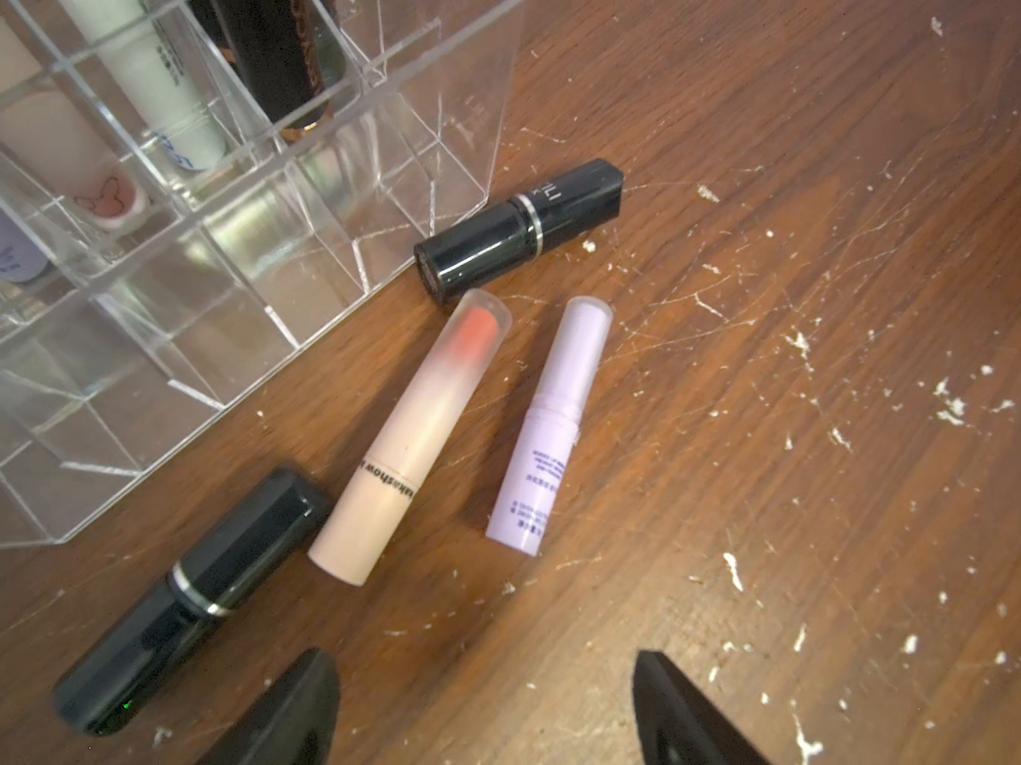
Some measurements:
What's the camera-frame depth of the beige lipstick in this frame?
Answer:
Roughly 12.9 centimeters.
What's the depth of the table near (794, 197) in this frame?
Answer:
Roughly 19.0 centimeters.
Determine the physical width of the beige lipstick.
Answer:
My estimate is 1.9 centimeters.
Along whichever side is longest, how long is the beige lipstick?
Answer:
It measures roughly 9.4 centimeters.
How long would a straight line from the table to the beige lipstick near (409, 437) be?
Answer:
The distance is about 19.6 centimeters.
